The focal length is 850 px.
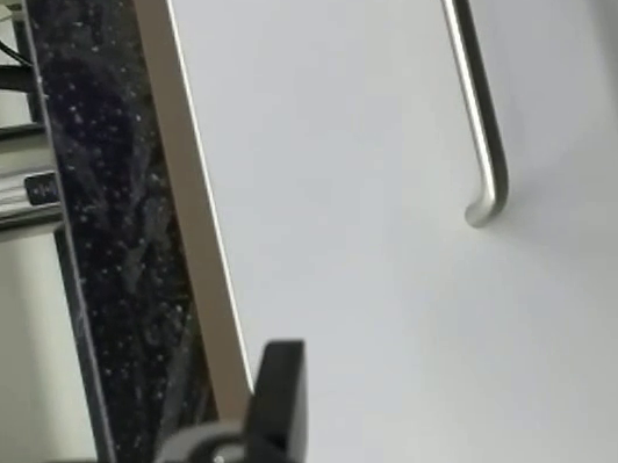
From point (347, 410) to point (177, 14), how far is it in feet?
0.417

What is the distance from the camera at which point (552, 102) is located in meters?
0.263

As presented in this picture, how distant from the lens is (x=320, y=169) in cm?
25.5

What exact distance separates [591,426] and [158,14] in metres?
0.184

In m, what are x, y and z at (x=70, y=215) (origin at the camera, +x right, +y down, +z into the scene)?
(-0.082, -0.005, 0.302)

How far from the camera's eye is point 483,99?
0.230 m

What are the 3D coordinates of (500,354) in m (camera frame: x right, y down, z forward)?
(0.057, 0.037, 0.250)

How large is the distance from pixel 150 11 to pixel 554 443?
187 millimetres

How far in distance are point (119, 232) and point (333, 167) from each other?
0.088 meters

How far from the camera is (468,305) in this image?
0.825 ft

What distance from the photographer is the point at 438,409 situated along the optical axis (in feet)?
0.807

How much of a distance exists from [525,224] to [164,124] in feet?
0.400

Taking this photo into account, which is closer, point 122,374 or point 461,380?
point 461,380

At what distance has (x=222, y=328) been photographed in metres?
0.256

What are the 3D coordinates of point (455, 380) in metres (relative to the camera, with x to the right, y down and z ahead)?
(0.044, 0.044, 0.248)

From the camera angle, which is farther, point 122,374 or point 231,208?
point 122,374

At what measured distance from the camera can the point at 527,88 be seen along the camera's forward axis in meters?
0.263

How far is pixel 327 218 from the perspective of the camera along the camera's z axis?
25.2 cm

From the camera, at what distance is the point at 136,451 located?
0.945 feet

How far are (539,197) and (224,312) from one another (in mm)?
102
